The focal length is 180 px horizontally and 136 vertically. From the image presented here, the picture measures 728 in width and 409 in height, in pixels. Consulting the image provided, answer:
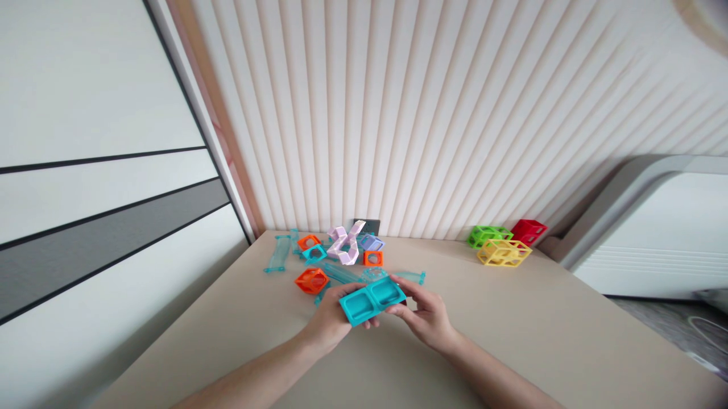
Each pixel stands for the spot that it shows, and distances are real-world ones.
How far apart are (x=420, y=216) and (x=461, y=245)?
198 mm

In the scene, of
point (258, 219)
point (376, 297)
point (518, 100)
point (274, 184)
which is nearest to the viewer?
point (376, 297)

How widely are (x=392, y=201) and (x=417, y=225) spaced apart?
0.496 ft

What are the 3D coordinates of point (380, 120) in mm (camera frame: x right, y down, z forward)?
(50, -235, 401)

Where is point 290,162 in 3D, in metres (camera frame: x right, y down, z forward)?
(-0.186, -0.132, 0.480)

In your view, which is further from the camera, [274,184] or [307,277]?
[274,184]

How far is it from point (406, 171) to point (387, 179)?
2.20 inches

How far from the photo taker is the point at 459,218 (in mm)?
565

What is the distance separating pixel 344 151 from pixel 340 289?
39.3 cm

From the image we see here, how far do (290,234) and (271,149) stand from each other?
1.116 feet

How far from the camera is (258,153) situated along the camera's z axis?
1.530 ft

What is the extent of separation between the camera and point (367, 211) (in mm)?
569

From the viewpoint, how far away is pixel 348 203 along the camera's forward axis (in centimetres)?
55.1

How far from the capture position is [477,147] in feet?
1.390

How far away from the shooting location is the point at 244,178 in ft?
1.717

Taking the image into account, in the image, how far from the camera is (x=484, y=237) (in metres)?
0.554

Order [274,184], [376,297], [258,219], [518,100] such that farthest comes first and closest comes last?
1. [258,219]
2. [274,184]
3. [518,100]
4. [376,297]

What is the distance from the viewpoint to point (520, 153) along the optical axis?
0.431m

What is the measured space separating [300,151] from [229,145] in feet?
0.606

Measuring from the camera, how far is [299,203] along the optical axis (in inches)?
22.33

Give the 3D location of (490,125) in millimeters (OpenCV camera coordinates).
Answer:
(295, -216, 394)

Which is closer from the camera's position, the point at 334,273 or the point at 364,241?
the point at 334,273

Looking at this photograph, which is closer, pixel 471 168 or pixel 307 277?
pixel 307 277
